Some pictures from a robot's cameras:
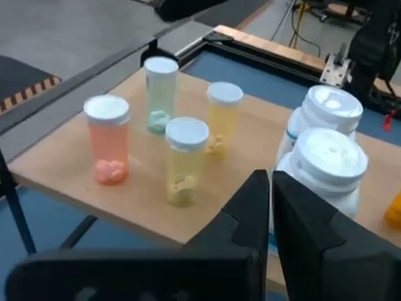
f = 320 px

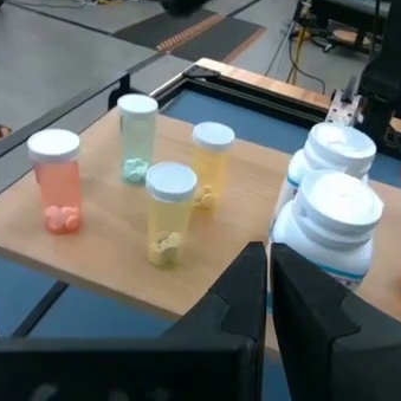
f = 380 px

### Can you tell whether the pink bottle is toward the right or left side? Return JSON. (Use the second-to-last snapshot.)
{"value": "left"}

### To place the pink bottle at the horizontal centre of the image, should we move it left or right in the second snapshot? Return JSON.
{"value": "right"}

